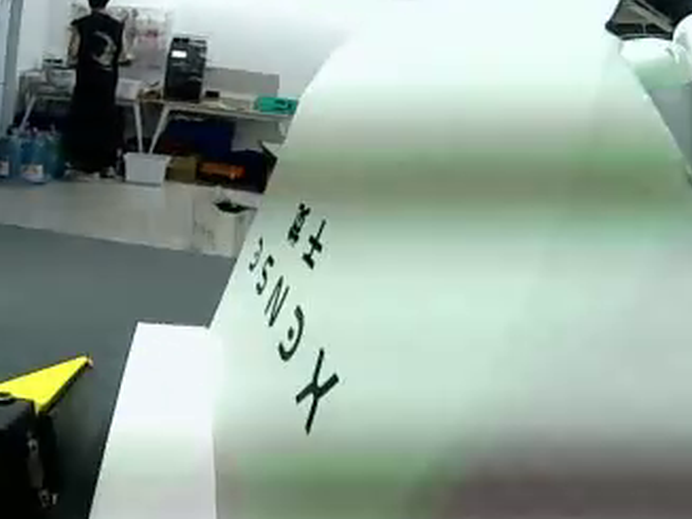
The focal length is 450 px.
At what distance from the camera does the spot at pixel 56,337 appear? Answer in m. ~0.391 m.
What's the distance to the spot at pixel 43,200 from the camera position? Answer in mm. ~2811 mm.
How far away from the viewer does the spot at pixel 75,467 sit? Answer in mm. ~263 mm.
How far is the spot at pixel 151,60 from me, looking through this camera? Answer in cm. ~413.7 cm.
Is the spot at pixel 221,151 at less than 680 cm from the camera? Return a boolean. True
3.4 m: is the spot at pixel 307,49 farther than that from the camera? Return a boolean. True
